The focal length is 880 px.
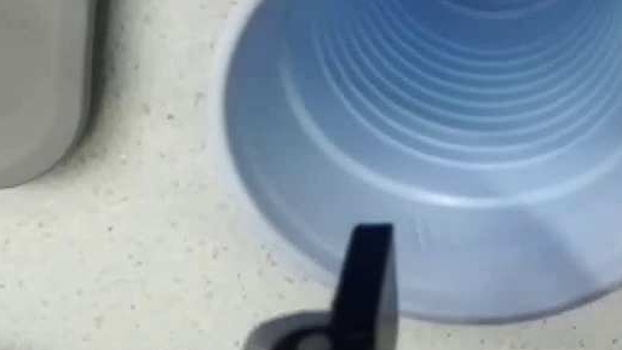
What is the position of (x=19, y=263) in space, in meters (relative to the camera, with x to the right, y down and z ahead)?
(-0.115, 0.036, 0.387)

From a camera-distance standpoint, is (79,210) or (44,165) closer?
(44,165)

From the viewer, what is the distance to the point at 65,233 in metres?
0.37

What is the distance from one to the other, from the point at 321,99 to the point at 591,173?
6.2 centimetres

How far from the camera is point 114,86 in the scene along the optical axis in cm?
32.0

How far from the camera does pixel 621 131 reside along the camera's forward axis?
0.613 feet

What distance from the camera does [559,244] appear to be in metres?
0.19

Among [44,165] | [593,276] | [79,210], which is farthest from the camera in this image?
[79,210]

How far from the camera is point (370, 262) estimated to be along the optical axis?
5.53 inches

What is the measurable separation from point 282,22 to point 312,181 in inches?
1.49

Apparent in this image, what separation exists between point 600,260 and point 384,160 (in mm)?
57

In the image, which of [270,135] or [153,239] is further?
[153,239]

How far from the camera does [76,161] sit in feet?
1.14

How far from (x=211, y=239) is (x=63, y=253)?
6.4 cm

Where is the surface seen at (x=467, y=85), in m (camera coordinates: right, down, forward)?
(0.042, -0.024, 0.234)

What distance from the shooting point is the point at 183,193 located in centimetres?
34.3

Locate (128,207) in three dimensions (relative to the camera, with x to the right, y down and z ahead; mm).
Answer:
(-67, 12, 354)

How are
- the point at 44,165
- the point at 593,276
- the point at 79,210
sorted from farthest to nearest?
the point at 79,210 → the point at 44,165 → the point at 593,276

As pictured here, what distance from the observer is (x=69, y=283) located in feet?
1.27

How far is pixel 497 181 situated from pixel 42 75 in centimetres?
17.9

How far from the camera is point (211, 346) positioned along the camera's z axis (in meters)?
0.39

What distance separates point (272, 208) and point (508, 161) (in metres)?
0.06

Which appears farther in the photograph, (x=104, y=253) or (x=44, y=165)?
(x=104, y=253)
